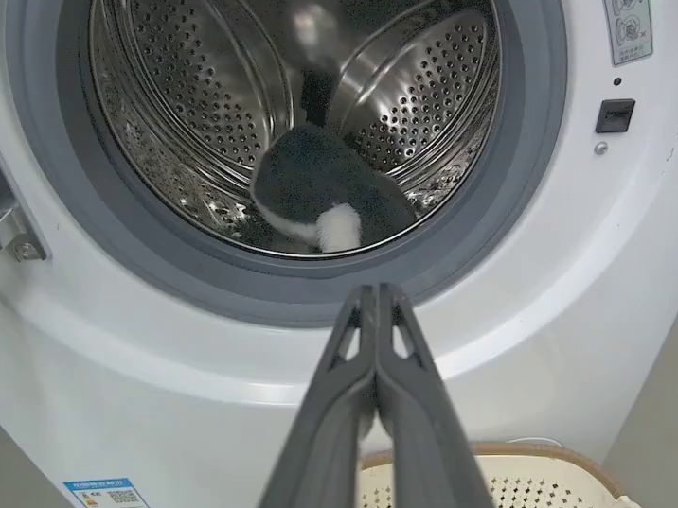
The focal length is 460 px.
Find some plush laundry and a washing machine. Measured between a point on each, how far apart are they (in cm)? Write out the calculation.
Plush laundry: pixel (321, 193), depth: about 55.2 cm
Washing machine: pixel (591, 275), depth: about 36.0 cm
Gap in the image plane: about 25.6 cm
Depth gap = 55.2 - 36.0 = 19.2 cm
Straight-line distance = sqrt(gap in the image plane^2 + depth gap^2) = sqrt(25.6^2 + 19.2^2) = 32.0 cm
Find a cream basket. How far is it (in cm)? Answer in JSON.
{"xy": [534, 501], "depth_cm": 50.3}
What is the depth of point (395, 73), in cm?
64.3
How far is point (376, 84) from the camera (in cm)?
65.0
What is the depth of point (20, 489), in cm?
59.9
